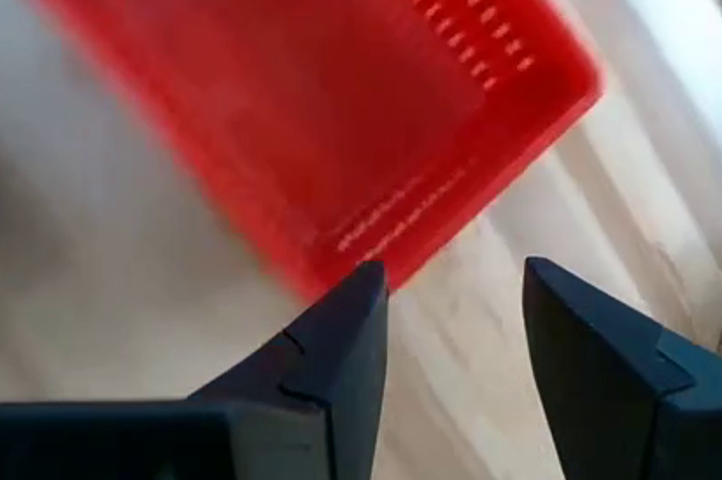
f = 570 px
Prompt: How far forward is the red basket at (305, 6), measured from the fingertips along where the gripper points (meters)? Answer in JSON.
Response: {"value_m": 0.137}

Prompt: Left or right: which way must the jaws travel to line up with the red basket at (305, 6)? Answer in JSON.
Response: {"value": "left"}

